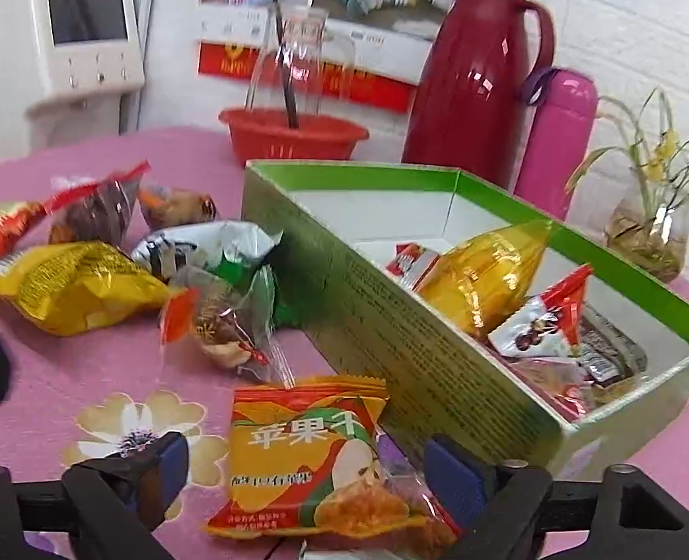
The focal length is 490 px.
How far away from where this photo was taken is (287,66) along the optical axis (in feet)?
1.848

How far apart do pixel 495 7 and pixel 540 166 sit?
0.190 meters

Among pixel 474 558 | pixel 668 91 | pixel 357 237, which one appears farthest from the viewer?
pixel 668 91

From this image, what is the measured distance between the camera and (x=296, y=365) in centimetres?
25.7

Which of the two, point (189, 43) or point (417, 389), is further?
point (189, 43)

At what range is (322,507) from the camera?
0.493 feet

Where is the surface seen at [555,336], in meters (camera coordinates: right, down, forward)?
(0.103, 0.026, 0.223)

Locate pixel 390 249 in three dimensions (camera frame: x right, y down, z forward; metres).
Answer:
(0.039, -0.026, 0.416)

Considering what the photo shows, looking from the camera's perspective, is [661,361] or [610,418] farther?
[661,361]

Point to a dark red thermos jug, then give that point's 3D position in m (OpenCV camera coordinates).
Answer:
[473, 80], at (0.144, -0.221, 0.503)

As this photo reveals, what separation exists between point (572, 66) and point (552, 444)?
0.575 m

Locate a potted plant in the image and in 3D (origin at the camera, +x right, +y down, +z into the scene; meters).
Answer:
[650,218], at (0.346, -0.075, 0.477)

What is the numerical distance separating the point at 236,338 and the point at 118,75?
685 mm

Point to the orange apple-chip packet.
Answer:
(307, 456)

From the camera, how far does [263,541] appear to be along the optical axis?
158 mm

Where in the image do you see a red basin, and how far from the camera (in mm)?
(294, 136), 513 mm

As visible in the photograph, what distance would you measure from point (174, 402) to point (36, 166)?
444mm

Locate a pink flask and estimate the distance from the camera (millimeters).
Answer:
(559, 139), 450 millimeters

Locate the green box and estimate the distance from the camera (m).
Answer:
[412,311], 0.195 m

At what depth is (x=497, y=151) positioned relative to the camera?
1.735 feet

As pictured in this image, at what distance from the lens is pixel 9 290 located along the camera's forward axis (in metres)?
0.198

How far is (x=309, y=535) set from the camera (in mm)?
160

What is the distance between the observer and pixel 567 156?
0.454 m
